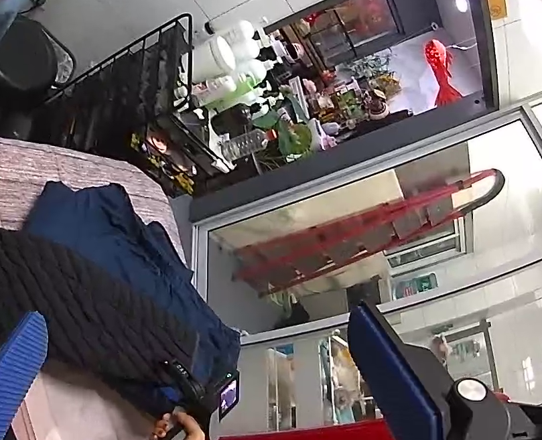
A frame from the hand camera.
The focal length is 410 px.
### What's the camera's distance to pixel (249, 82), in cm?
Around 125.0 cm.

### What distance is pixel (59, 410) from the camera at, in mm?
Around 605 mm.

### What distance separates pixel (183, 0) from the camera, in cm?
Around 135.5 cm.

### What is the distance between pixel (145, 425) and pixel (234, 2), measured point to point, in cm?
Around 140.1 cm.

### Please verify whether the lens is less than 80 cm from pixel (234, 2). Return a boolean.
False

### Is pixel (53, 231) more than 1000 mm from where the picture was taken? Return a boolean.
False

